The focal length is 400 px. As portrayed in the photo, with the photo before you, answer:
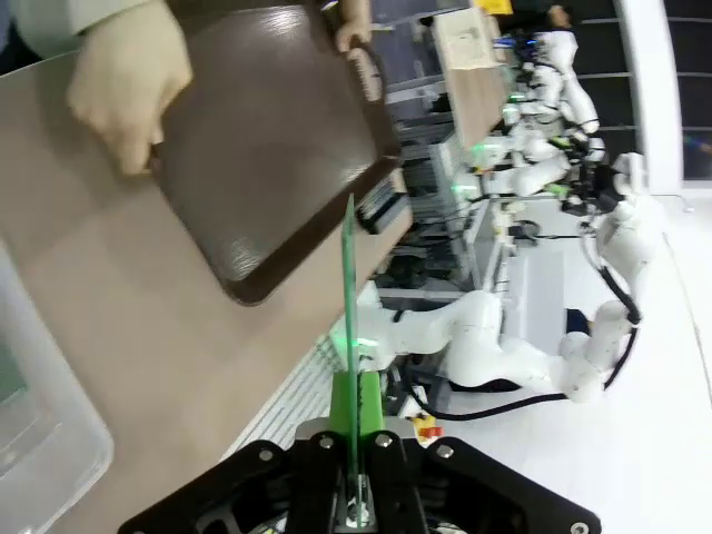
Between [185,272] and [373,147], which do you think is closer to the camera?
[185,272]

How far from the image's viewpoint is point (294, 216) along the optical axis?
0.47 m

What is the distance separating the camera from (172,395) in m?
0.49

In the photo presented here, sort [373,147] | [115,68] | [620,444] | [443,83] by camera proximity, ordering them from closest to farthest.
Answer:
[115,68], [373,147], [443,83], [620,444]

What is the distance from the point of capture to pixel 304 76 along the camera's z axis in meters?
0.48

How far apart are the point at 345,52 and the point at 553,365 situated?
0.88 m

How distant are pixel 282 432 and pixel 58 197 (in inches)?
27.68

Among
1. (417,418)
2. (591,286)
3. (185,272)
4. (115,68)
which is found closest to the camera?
(115,68)

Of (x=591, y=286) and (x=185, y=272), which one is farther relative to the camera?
(x=591, y=286)

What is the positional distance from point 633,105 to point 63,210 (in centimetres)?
582.4

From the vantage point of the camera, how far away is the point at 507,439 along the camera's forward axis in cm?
265.0

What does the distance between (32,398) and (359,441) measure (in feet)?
1.37

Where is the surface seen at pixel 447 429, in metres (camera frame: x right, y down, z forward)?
(0.701, 1.222, 2.885)

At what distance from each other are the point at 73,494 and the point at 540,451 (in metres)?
2.93

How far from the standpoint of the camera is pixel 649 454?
2077mm

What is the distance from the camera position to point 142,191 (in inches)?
17.77

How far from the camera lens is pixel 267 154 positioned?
0.44 m

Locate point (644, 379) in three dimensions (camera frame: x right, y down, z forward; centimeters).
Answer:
(230.3, 86.6, 254.8)

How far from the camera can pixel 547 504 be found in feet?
0.24

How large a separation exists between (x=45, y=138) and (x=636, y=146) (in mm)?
6002

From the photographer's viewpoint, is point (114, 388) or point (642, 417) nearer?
point (114, 388)

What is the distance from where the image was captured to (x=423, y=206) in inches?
79.67

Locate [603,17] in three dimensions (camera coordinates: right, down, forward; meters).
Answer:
(3.085, -3.184, 3.600)
